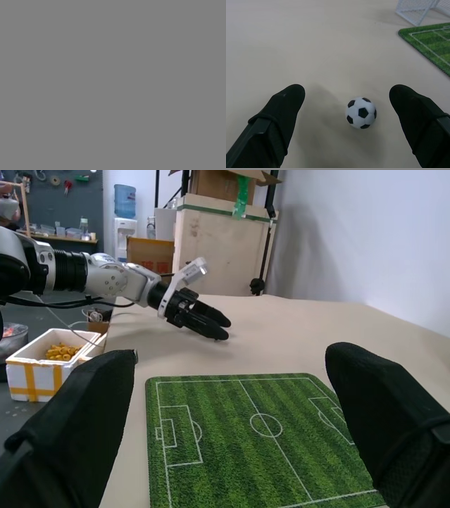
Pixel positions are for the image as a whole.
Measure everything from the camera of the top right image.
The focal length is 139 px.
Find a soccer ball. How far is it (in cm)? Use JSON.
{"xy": [361, 112], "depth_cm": 10.0}
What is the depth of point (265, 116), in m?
0.061
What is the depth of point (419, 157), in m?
0.068
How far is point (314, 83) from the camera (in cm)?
12.7
